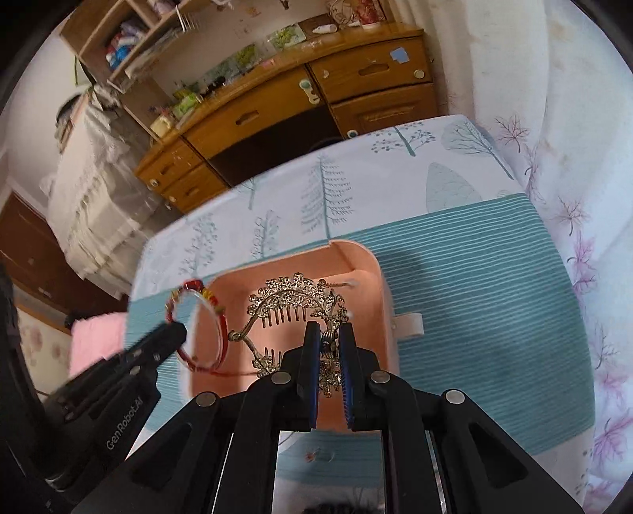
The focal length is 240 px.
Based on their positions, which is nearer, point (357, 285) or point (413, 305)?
point (413, 305)

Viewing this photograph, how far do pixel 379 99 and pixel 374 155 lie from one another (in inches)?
19.77

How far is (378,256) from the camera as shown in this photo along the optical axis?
0.707ft

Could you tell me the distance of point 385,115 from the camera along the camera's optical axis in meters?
0.64

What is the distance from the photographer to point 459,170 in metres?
0.22

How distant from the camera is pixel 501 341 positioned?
0.471 ft

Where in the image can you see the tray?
(372, 276)

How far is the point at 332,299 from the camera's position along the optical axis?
0.431 ft

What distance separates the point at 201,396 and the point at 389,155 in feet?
0.97

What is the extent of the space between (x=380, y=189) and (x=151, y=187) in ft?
3.51

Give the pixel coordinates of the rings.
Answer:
(197, 328)

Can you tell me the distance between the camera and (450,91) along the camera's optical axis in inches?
17.55

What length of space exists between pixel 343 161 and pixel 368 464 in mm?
327

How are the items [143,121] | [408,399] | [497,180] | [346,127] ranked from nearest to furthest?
[408,399]
[497,180]
[346,127]
[143,121]

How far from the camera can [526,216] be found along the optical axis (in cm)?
16.8

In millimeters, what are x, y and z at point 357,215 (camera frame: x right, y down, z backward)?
(31, -58, -243)

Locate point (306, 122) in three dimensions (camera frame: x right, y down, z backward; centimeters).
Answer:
(-6.4, -48.1, -67.5)

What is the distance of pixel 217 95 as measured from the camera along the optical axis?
0.64 metres

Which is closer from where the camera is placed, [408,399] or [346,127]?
[408,399]
